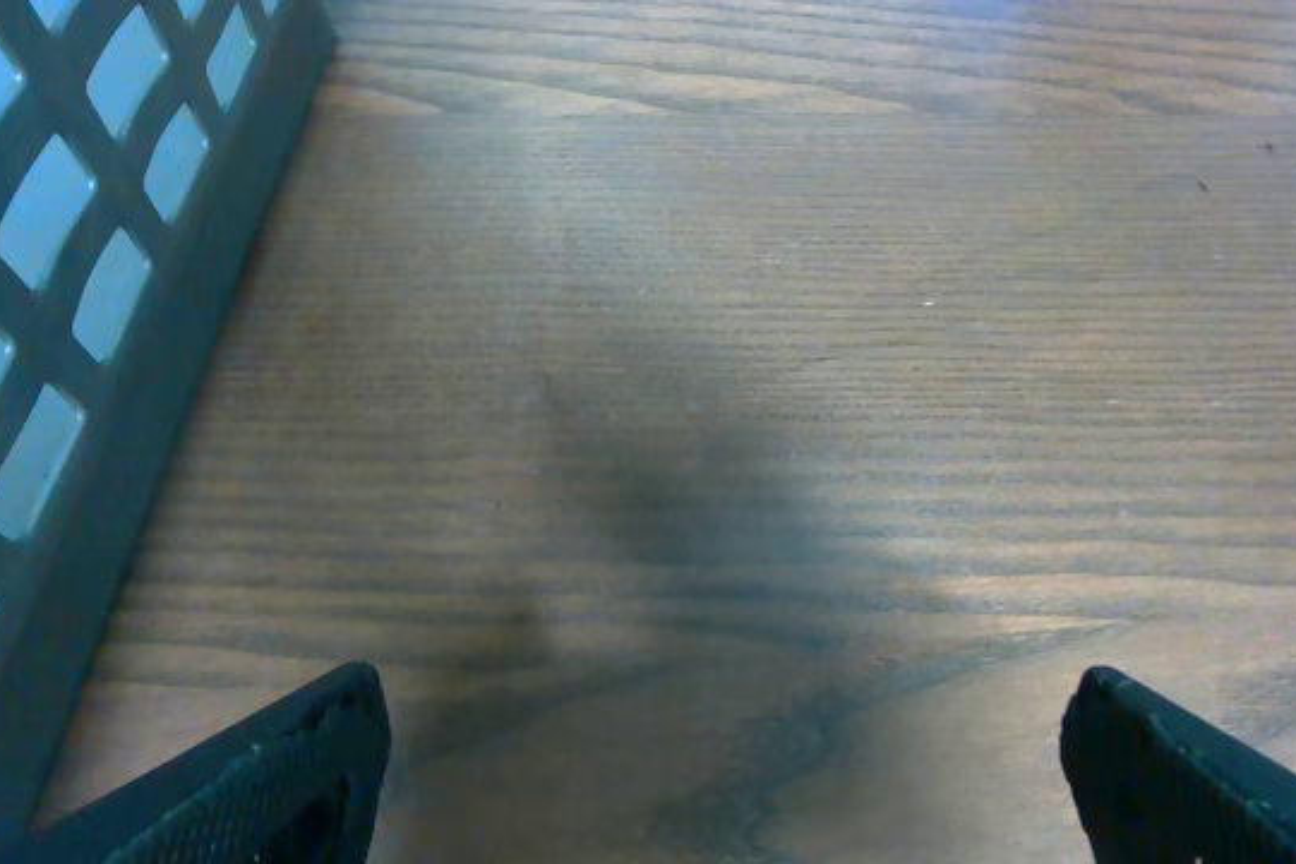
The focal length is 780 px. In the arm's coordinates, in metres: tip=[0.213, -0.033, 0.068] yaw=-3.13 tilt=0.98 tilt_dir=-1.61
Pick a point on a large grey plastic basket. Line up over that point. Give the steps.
Large grey plastic basket: pixel (126, 99)
Going straight down, the gripper lands at: (684, 779)
Offset right in the picture ≈ -0.113 m
Offset up in the picture ≈ 0.107 m
Picture right, in the arm's axes = (cos(yaw), sin(yaw)) = (cos(-3.13), sin(-3.13)) = (-1.000, -0.012)
Picture up, in the arm's axes = (-sin(yaw), cos(yaw)) = (0.012, -1.000)
Move = offset right × picture right + offset up × picture up = -0.113 × (-1.000, -0.012) + 0.107 × (0.012, -1.000) = (0.114, -0.106) m
Goal = tip + move = (0.213, -0.033) + (0.114, -0.106) = (0.327, -0.139) m
Distance to move = √(0.114² + (-0.106)²) = 0.156 m
Already lined up (within 0.02 m)? 0.156 ≥ 0.02, so no
